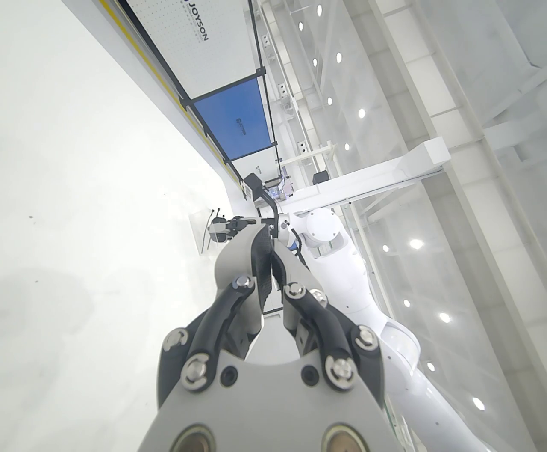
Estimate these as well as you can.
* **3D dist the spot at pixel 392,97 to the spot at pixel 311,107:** 2455mm
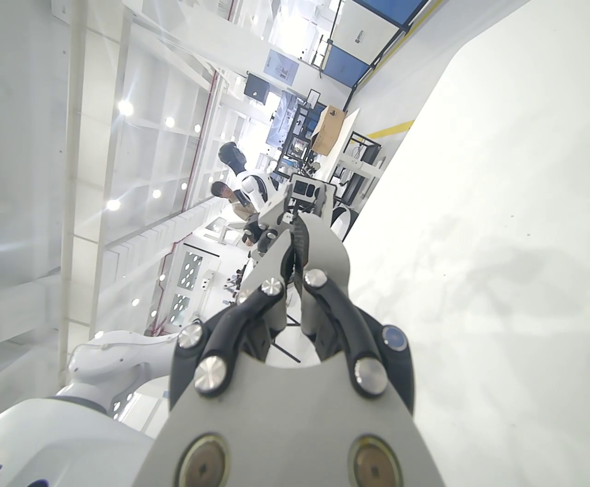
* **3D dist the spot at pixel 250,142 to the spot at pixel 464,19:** 4585mm
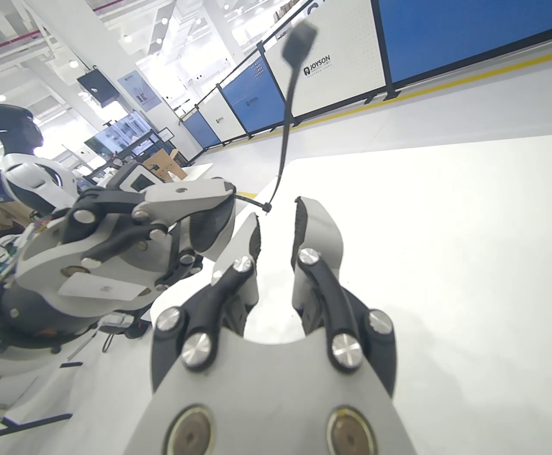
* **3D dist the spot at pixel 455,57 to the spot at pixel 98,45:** 5918mm
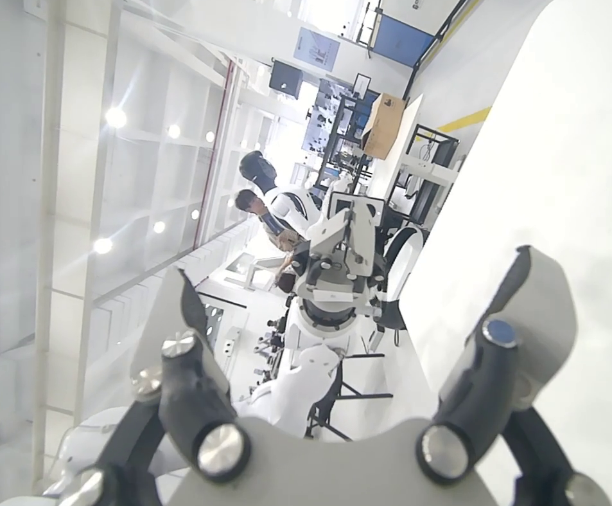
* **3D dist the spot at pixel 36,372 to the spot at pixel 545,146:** 5293mm
